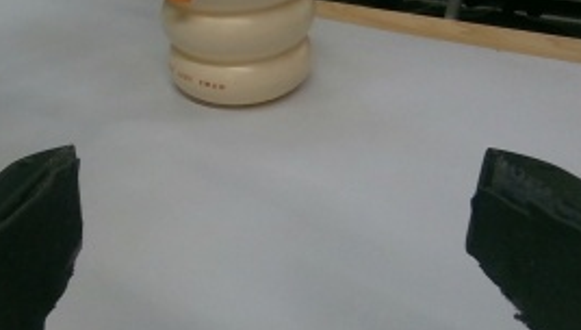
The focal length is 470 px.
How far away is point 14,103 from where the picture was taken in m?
0.315

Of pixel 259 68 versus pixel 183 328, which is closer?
pixel 183 328

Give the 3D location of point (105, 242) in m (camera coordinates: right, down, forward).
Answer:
(-0.089, 0.037, 0.218)

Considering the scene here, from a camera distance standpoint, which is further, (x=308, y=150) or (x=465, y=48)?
(x=465, y=48)

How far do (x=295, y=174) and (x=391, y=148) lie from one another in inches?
2.34

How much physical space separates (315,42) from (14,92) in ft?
0.792

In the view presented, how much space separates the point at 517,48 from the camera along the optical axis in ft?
1.407

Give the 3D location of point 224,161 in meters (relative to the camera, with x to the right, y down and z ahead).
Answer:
(-0.038, -0.002, 0.268)

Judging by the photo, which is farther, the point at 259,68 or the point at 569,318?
the point at 259,68

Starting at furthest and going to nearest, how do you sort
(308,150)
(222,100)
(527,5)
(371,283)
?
(527,5) > (222,100) > (308,150) > (371,283)

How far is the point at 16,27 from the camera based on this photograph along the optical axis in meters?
0.424

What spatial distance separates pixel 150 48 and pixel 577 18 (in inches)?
76.35

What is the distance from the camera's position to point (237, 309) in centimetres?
19.3

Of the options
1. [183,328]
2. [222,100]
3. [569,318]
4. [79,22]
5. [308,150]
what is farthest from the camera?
[79,22]

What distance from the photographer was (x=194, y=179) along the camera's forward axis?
255 mm

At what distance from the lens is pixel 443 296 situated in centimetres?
20.3

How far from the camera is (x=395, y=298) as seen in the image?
200 millimetres

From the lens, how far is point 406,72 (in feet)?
1.154

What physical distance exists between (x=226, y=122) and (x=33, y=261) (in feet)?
0.769

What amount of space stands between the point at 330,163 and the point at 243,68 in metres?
0.082

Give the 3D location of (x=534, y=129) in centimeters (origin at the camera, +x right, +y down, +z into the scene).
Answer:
(14.1, -2.1, 29.6)

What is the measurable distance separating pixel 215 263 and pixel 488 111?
0.661 ft

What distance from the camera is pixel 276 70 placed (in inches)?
11.85
